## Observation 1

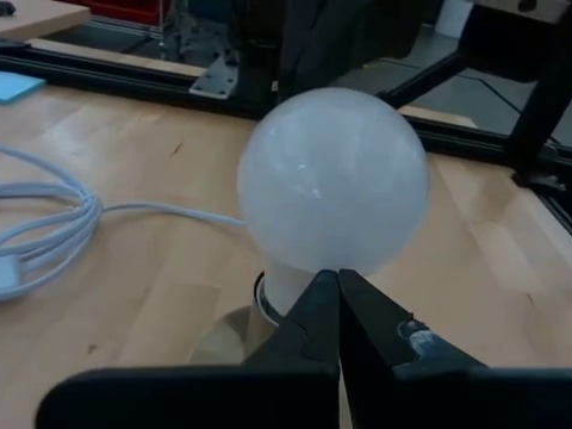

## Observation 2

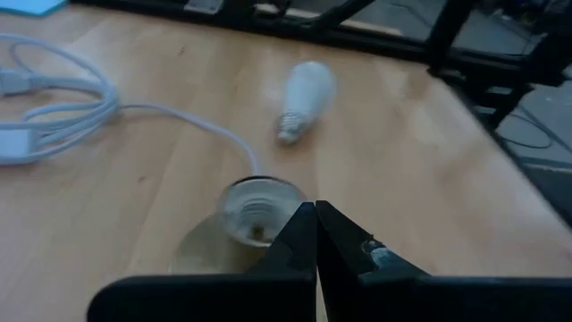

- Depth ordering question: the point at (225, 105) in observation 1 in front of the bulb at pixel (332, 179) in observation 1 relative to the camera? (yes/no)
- no
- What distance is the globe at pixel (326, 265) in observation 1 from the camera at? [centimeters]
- It's roughly 11.0 cm from the lens.
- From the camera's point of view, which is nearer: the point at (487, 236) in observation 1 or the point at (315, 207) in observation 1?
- The point at (315, 207) in observation 1 sits closer.
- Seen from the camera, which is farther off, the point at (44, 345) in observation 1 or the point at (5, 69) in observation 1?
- The farther one is the point at (5, 69) in observation 1.
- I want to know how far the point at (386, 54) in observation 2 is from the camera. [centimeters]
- About 52.2 cm from the camera.
